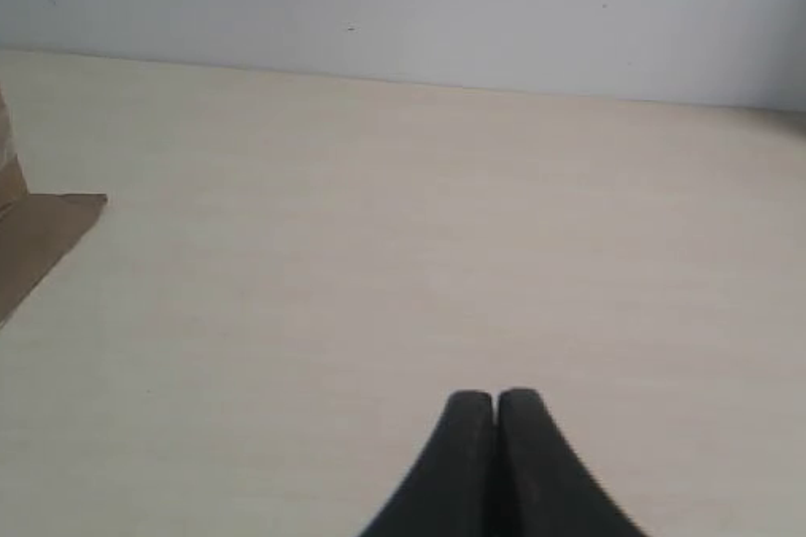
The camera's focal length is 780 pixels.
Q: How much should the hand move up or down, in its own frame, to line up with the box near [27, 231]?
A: 8.2 centimetres down
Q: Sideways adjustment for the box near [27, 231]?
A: 25.5 centimetres to the left
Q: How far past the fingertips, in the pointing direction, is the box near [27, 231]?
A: around 31.8 centimetres
